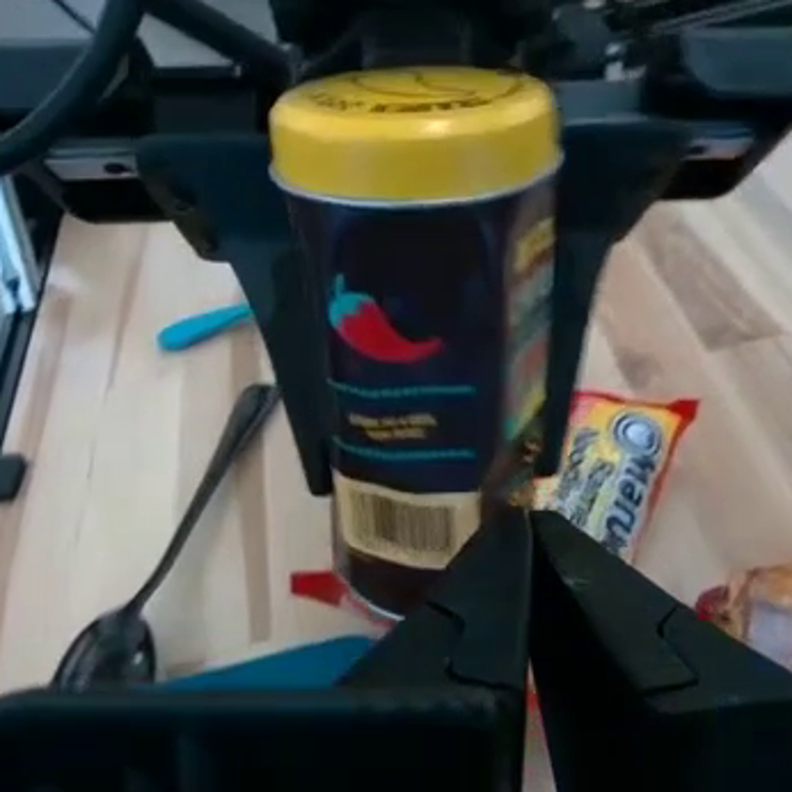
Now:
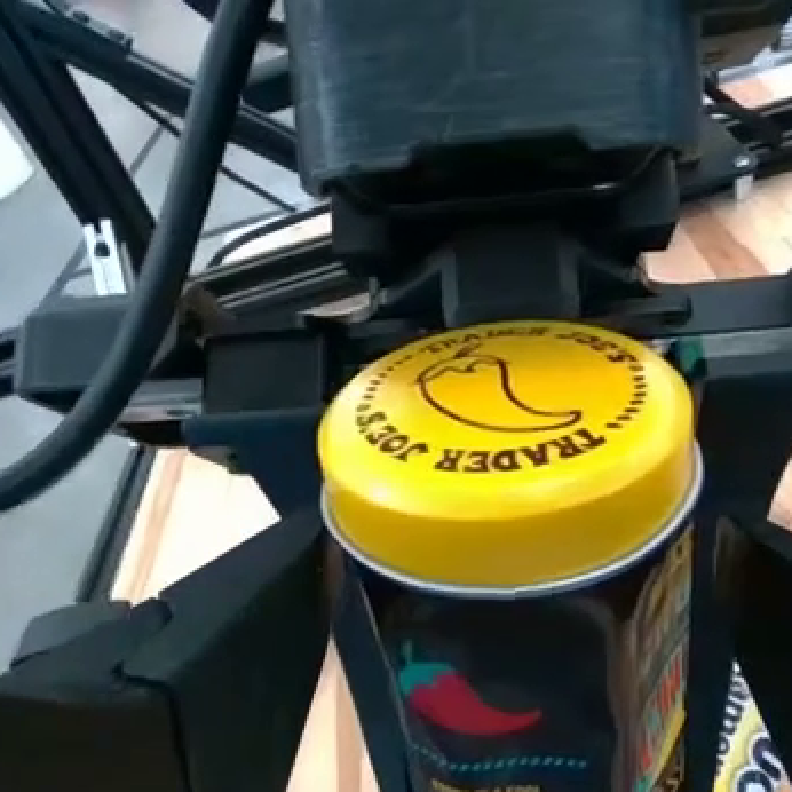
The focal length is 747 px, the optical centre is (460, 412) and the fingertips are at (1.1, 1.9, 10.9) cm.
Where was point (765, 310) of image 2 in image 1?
[617, 105]
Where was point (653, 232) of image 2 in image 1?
[527, 18]
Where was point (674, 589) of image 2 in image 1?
[538, 270]
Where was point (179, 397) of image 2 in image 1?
[112, 151]
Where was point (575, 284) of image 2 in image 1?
[469, 51]
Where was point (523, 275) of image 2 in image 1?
[429, 38]
